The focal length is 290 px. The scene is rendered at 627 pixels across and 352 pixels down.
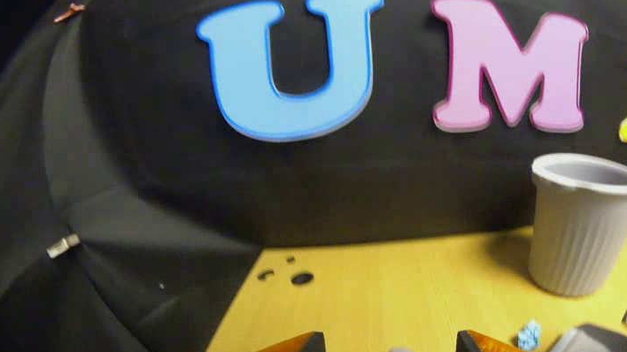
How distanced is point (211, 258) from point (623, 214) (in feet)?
2.680

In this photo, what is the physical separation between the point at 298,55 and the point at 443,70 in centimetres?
23.5

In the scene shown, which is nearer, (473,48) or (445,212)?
(473,48)

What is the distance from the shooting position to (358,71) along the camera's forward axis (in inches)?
16.30

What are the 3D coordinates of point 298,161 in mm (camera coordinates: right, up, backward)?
(-29, 30, -514)

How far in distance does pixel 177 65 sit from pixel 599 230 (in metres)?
0.757

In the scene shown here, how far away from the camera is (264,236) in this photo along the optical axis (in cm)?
61.7

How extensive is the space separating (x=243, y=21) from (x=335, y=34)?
156 millimetres

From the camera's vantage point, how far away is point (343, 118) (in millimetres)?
447

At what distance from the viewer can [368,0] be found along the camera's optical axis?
1.188ft

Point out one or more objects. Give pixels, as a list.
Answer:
- white ribbed garbage bin (584,225)
- pale wad (529,334)
- dustpan (599,351)

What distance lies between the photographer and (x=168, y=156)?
520 mm

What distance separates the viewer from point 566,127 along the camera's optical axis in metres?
0.374

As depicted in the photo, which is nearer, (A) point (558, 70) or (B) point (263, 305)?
(A) point (558, 70)

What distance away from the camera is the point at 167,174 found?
537 millimetres

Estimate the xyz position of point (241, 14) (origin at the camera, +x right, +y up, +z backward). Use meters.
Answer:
(-0.140, 0.299, -0.388)

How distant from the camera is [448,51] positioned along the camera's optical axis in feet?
1.271
